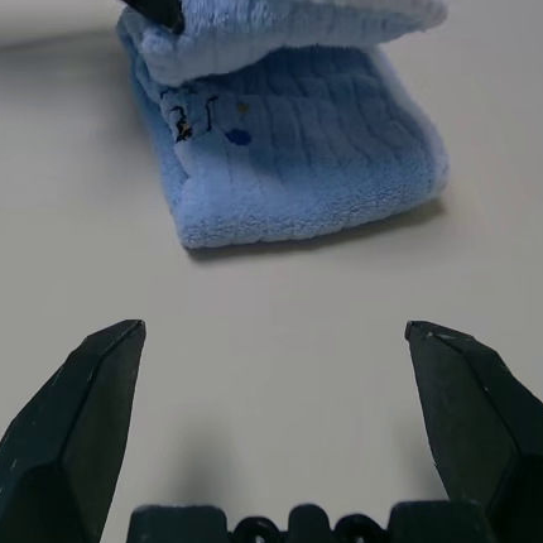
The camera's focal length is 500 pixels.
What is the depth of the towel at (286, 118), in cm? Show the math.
True size ≈ 13.3 cm
Edges: (147, 121), (425, 116)
Size in the image = √((425 − 147)² + (121 − 116)²) = 278 px
Depth = focal length × true size / size in the image = 500 × 13.3 / 278 = 23.9 cm
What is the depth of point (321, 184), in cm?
20.9
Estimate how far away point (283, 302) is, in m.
0.20
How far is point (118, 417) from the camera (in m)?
0.10
